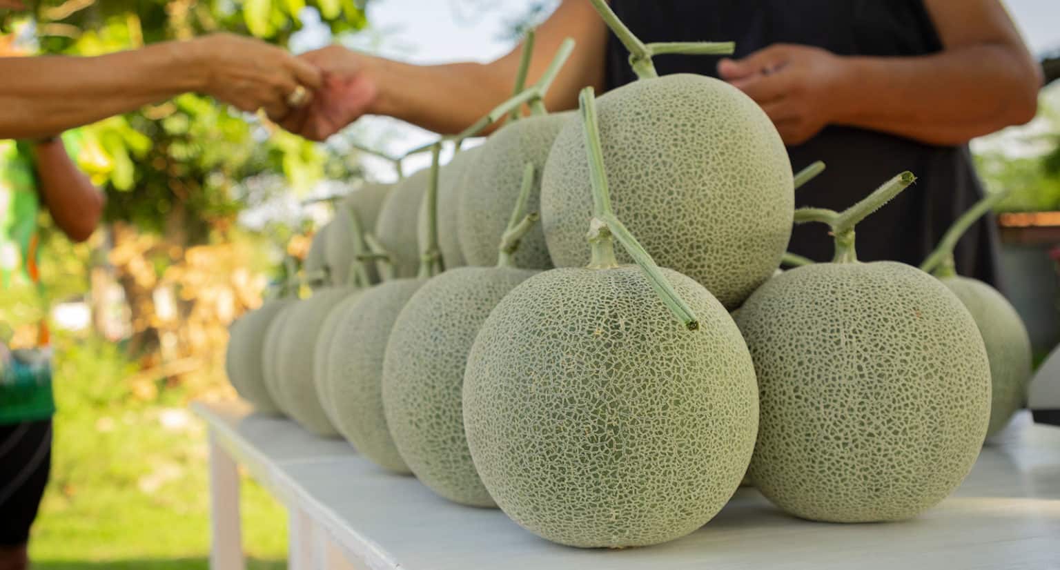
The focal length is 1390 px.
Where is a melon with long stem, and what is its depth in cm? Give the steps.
Location: (609, 396)
Endpoints: (591, 91), (619, 546)
Apparent size = √((619 − 591)² + (546 − 91)²) = 456 px
Physical size ≈ 22.1 cm
Depth = focal length × physical size ÷ apparent size = 1390 × 22.1 ÷ 456 = 67.4 cm
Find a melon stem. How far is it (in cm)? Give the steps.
Location: (614, 225)
Endpoints: (577, 95), (688, 328)
Apparent size = √((688 − 577)² + (328 − 95)²) = 258 px
Physical size ≈ 12.9 cm
Depth = focal length × physical size ÷ apparent size = 1390 × 12.9 ÷ 258 = 69.5 cm
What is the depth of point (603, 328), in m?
0.67
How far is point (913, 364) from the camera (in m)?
0.69
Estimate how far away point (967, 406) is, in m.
0.70
